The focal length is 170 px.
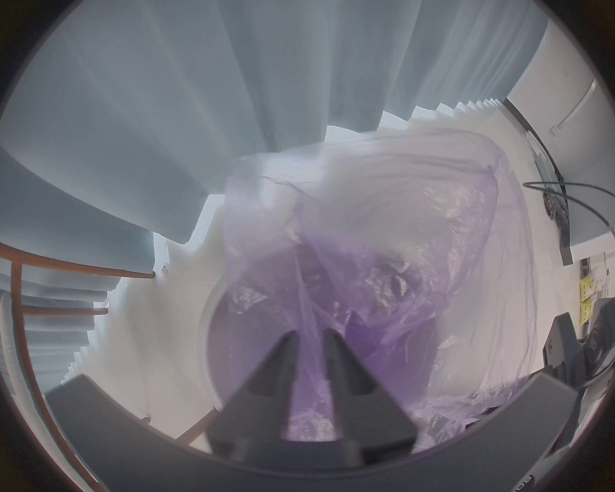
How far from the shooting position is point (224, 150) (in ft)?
0.736

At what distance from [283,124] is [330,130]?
20.0 centimetres

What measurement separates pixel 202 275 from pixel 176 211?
0.168 m

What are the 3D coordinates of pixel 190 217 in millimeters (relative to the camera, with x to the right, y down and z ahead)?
(-292, -71, 358)

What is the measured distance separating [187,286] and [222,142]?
357 millimetres

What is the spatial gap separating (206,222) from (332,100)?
1.483 feet

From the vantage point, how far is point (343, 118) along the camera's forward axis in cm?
37.4

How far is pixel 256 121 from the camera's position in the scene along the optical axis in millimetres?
276

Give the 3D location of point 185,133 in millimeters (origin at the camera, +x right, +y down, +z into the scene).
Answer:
(-186, -171, 185)

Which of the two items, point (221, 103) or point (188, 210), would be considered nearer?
point (221, 103)

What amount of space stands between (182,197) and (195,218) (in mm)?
74

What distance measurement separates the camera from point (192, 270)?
0.375 metres

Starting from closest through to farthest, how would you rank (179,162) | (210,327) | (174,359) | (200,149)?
(210,327) → (200,149) → (179,162) → (174,359)

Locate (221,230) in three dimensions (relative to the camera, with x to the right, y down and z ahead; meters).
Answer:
(-0.222, -0.040, 0.396)

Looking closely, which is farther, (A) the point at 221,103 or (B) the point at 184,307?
(B) the point at 184,307

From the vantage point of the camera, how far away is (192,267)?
377mm

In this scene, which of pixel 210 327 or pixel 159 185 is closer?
pixel 210 327

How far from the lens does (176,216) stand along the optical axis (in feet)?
1.022

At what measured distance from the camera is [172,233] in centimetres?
31.6

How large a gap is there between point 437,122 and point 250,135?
74.1 cm

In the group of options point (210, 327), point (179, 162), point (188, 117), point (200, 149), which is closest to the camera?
point (210, 327)

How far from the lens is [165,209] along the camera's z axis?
0.899 feet

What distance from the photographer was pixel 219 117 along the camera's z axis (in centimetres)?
18.0
